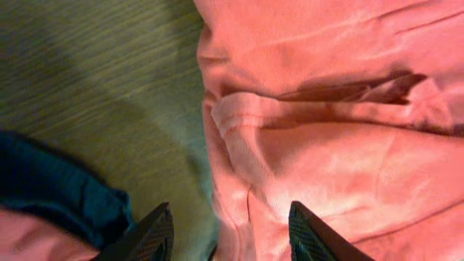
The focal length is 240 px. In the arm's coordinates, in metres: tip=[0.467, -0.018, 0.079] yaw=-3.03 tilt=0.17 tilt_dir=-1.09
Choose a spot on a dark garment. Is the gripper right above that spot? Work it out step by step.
Dark garment: pixel (51, 189)
Going straight down, the gripper lands at: (236, 160)
Gap right in the image ≈ -0.130 m
Gap up in the image ≈ -0.029 m
Image right, in the arm's axes = (cos(yaw), sin(yaw)) = (cos(-3.03), sin(-3.03)) = (-0.994, -0.111)
Image up, in the arm's axes = (-sin(yaw), cos(yaw)) = (0.111, -0.994)
Move = gap right × image right + gap up × image up = -0.130 × (-0.994, -0.111) + (-0.029) × (0.111, -0.994) = (0.126, 0.043) m
Goal = tip + move = (0.467, -0.018) + (0.126, 0.043) = (0.593, 0.025) m
Distance to move = √(0.126² + 0.043²) = 0.133 m
Lined up (within 0.02 m)? 0.133 ≥ 0.02, so no
